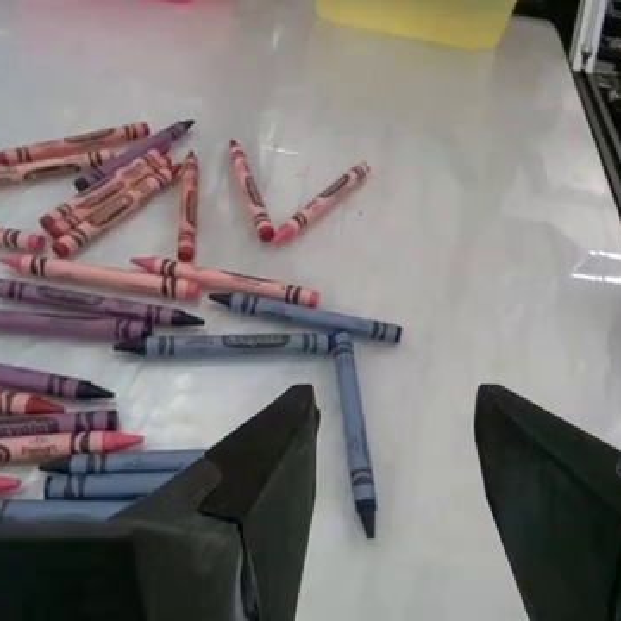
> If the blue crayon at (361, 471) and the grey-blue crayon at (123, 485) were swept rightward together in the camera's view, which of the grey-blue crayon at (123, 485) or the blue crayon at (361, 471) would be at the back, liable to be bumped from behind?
The grey-blue crayon
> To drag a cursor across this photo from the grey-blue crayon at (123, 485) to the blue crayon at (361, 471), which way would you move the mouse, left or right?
Right
